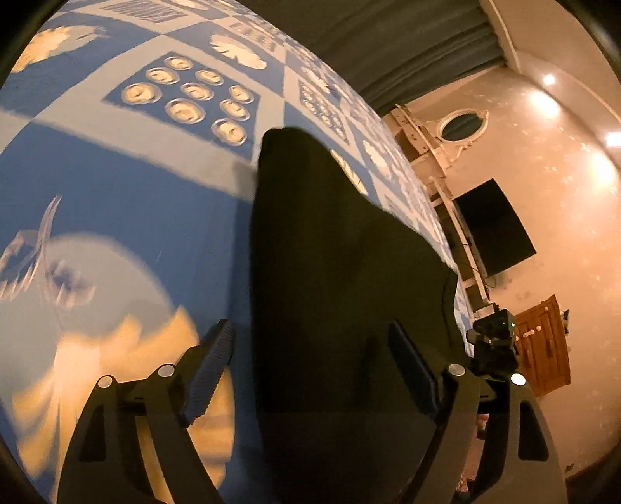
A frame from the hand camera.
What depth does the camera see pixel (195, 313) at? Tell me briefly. Approximately 10.1 centimeters.
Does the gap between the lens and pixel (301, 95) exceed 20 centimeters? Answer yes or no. yes
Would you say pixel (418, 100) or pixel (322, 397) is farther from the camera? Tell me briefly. Pixel (418, 100), I'd say.
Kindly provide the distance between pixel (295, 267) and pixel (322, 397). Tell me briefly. About 6.8 centimeters apart.
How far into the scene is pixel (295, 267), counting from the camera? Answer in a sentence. Its depth is about 12.3 centimeters.
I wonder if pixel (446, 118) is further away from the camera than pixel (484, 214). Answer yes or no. yes
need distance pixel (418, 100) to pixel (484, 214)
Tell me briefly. Looks like 195.0 centimeters.
